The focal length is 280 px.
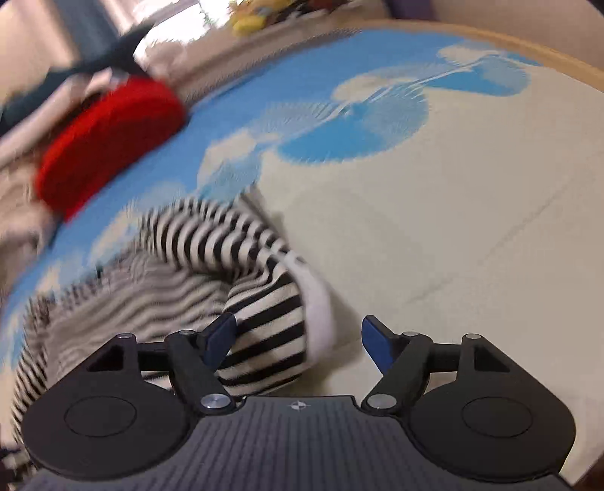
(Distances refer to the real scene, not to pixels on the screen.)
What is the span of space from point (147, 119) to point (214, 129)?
255 mm

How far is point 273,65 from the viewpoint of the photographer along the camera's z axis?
0.910 meters

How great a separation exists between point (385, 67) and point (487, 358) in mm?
704

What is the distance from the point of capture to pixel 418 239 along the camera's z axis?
0.820 ft

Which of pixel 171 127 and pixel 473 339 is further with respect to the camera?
pixel 171 127

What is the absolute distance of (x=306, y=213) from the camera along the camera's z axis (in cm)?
32.3

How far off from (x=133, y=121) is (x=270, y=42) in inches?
31.34

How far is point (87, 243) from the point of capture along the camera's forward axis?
0.566 metres

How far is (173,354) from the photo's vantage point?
78 millimetres

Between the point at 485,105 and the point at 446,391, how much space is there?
47.6 centimetres

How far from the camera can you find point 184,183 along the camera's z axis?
0.509 meters

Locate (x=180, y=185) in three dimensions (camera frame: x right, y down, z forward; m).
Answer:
(-0.236, -0.140, 0.514)

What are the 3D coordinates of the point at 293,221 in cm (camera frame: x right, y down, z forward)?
(-0.7, -4.0, 32.2)

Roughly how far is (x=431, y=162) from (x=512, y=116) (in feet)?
0.642

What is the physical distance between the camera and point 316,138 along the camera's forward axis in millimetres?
423

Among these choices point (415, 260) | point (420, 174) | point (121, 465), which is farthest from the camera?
point (420, 174)

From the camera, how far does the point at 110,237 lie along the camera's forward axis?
1.689 ft

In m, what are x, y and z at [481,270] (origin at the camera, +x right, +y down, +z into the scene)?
(0.155, 0.012, 0.204)

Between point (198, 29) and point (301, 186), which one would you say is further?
point (198, 29)

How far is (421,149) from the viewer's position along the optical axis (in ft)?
1.060

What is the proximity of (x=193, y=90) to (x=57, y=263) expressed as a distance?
0.916m

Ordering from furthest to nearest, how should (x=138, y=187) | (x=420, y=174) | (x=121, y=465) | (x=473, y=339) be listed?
(x=138, y=187)
(x=420, y=174)
(x=473, y=339)
(x=121, y=465)

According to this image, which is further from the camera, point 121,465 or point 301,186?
point 301,186
